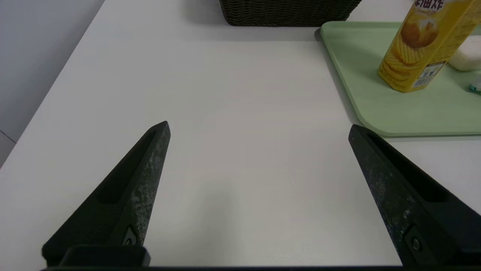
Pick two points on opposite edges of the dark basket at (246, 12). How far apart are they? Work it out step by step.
True span ≈ 23.2 cm
Opposite edges: (223, 13), (350, 13)
Apparent span = 350 - 223 = 127 px
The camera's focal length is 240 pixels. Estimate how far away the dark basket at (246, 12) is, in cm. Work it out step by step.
Distance = focal length × true span / apparent span = 240 × 23.2 / 127 = 43.8 cm
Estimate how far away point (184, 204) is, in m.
0.25
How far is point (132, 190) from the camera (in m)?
0.08
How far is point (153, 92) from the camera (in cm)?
34.5
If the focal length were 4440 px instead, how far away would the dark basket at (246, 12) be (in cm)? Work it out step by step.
Distance = focal length × true span / apparent span = 4440 × 23.2 / 127 = 811.1 cm
